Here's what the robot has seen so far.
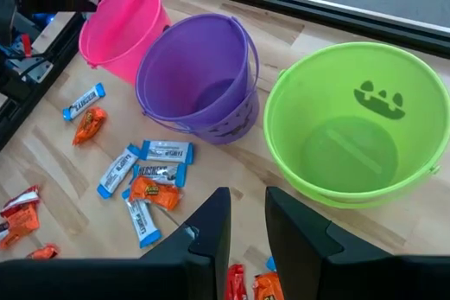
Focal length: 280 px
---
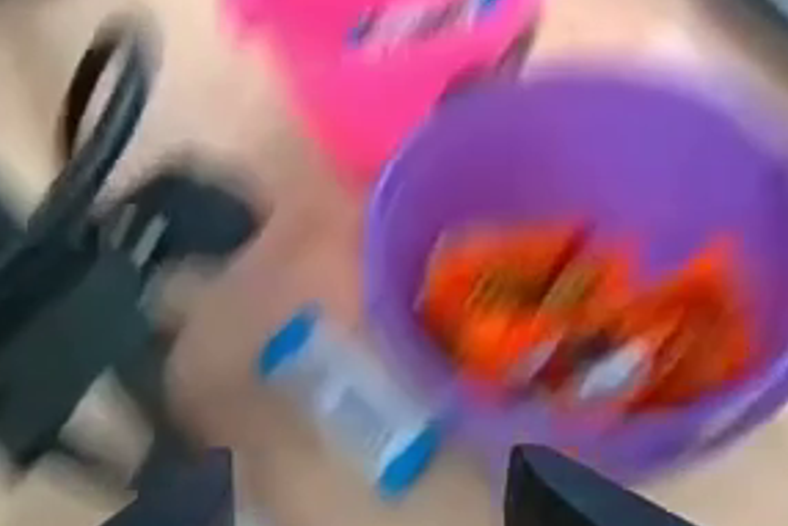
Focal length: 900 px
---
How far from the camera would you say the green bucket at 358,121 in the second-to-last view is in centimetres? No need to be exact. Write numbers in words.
thirty-four centimetres
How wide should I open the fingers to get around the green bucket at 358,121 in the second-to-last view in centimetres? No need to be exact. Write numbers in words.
fourteen centimetres
